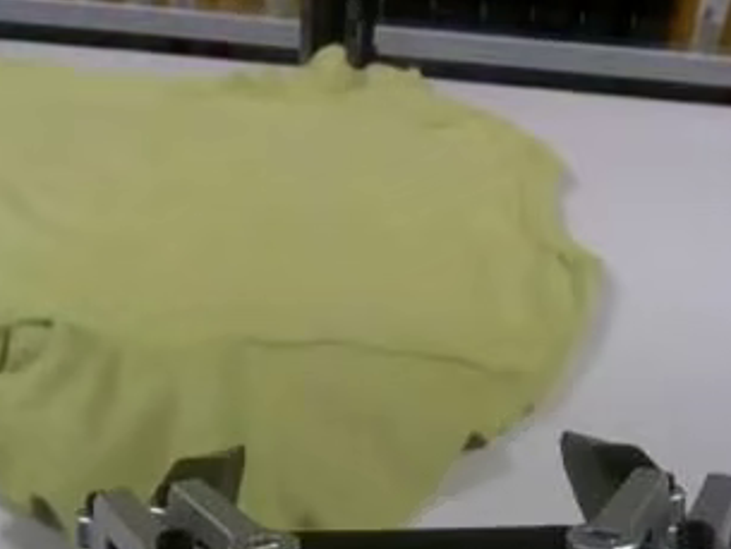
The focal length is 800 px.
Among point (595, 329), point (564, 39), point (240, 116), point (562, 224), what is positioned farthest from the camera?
point (564, 39)

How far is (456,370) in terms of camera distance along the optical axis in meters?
0.326

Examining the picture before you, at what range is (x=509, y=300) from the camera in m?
0.385

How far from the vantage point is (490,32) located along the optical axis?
3.763ft

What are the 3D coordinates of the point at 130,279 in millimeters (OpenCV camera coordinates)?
(-112, 2, 381)

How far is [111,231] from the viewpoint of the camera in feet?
1.392

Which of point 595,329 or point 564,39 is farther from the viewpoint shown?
point 564,39

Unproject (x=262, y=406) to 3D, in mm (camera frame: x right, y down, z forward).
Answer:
(-39, 50, 300)

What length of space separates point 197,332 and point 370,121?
28.0 cm

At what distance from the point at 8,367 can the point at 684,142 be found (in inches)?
19.54

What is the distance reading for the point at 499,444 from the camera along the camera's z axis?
0.296m

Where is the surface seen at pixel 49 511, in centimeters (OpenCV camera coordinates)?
(-10.1, 7.6, 25.5)

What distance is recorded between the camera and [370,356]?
0.328 meters

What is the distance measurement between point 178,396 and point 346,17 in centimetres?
87.9

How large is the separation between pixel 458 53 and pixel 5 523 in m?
1.028

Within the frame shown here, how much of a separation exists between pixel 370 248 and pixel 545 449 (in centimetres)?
16.4

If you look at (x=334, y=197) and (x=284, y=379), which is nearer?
(x=284, y=379)

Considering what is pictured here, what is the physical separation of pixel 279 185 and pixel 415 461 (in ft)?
0.800

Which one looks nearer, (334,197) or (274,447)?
(274,447)

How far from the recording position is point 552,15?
1.147m

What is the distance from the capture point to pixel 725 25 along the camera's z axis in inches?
44.09

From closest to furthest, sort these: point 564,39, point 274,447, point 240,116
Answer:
point 274,447 → point 240,116 → point 564,39

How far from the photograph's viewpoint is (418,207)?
466 millimetres
